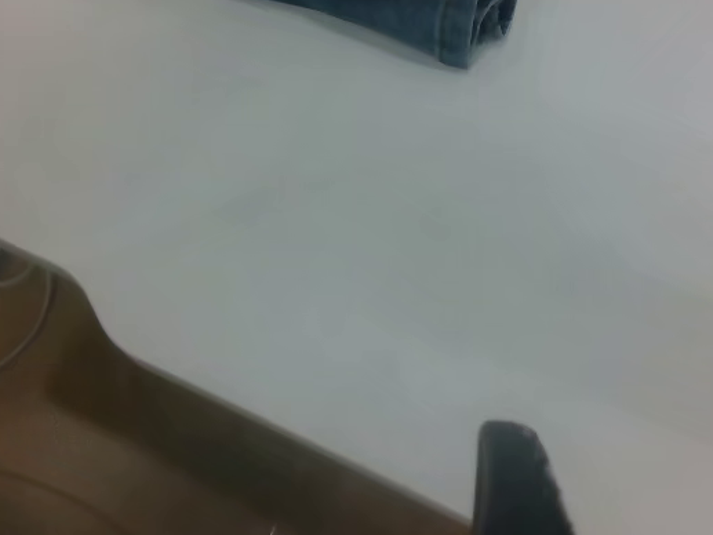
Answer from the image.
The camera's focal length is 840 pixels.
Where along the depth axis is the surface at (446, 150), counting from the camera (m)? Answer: 0.450m
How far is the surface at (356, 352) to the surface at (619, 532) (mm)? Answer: 140mm
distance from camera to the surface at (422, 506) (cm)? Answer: 37.8cm
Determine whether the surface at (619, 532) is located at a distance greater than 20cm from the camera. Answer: Yes
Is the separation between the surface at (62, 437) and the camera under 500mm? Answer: No
